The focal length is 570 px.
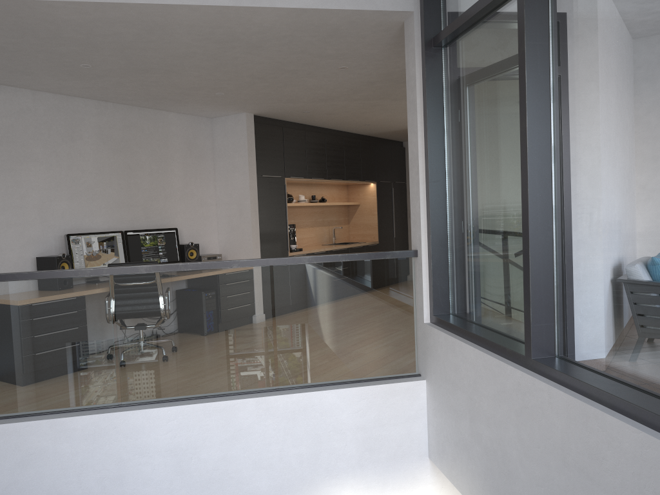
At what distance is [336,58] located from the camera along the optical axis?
4908 millimetres

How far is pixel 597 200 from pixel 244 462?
2690 mm

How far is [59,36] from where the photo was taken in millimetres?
4016

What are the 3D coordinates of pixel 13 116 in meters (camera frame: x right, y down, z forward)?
(-3.00, -1.24, 5.42)

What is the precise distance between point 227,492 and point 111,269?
162 centimetres

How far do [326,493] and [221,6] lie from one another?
10.7 ft

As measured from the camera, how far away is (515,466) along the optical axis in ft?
9.16

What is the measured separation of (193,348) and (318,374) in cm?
86

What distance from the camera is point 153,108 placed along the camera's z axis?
6743 mm

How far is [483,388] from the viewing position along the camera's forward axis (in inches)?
122

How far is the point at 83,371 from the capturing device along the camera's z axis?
361 cm

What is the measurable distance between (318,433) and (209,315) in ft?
3.53

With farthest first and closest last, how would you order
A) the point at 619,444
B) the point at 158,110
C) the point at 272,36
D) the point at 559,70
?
the point at 158,110 > the point at 272,36 > the point at 559,70 > the point at 619,444

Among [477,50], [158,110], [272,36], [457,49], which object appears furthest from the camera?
[158,110]

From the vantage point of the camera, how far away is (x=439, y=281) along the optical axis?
12.7 feet

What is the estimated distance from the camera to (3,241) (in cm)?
534

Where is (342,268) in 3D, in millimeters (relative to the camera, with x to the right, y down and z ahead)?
(86, 143, 3906)

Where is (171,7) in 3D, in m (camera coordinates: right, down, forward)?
(-0.98, -1.49, 3.56)

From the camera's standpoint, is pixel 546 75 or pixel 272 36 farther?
pixel 272 36

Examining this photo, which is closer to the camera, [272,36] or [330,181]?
[272,36]

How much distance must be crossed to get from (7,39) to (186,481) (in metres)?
3.29

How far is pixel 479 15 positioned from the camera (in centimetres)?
319

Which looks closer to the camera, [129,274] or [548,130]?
[548,130]
